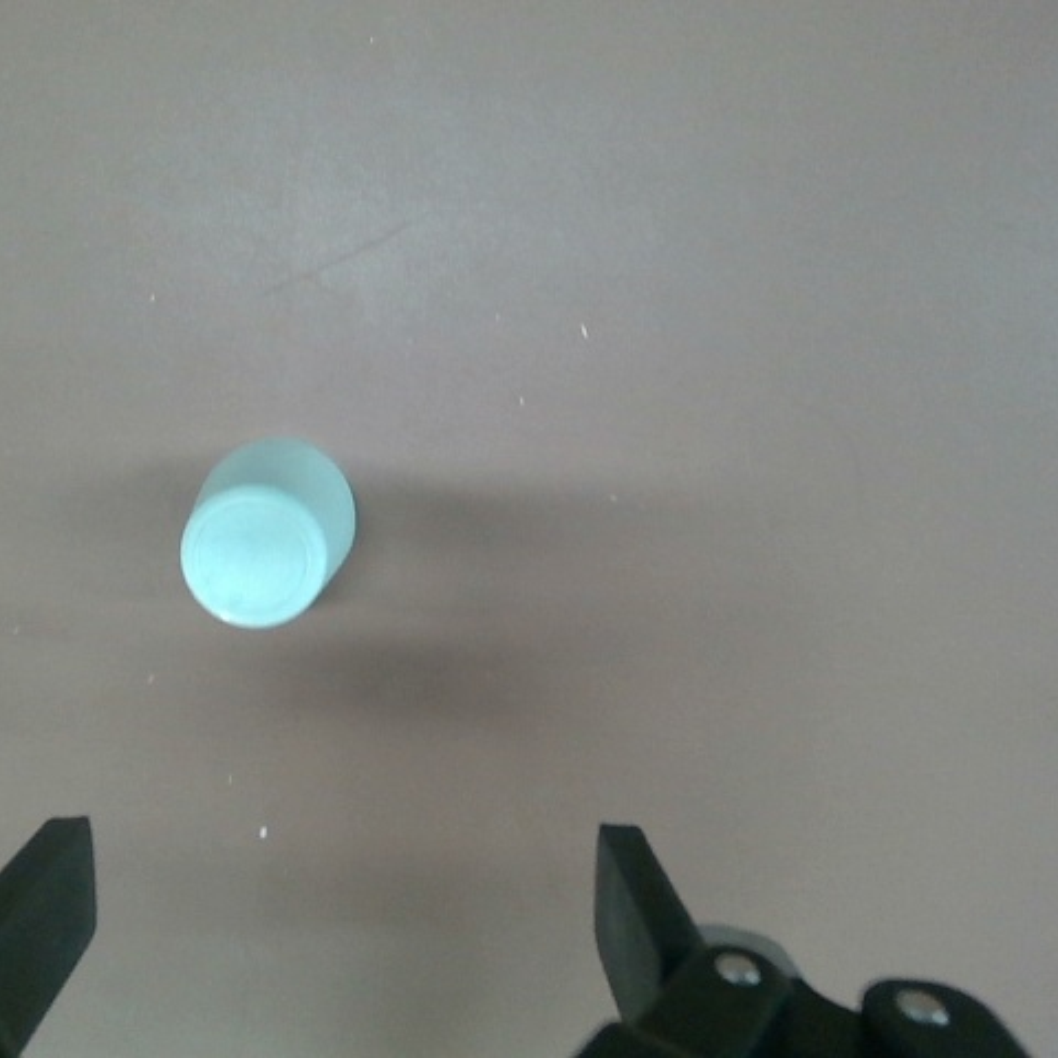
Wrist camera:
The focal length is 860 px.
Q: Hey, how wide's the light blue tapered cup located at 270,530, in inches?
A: Around 2.4 in across.
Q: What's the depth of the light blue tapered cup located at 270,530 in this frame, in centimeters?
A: 32.4 cm.
